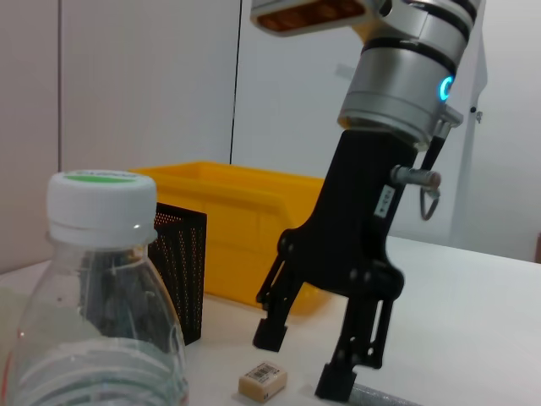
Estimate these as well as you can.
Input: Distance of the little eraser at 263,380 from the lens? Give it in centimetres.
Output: Somewhere near 36.4 cm.
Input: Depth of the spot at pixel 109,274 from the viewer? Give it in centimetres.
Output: Depth: 15.4 cm.
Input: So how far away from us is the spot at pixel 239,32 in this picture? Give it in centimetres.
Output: Roughly 91.5 cm.
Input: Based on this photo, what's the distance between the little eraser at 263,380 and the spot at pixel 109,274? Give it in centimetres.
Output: About 23.8 cm.
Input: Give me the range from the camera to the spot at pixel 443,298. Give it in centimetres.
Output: 59.2 cm.
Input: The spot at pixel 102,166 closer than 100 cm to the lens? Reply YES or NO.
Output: YES
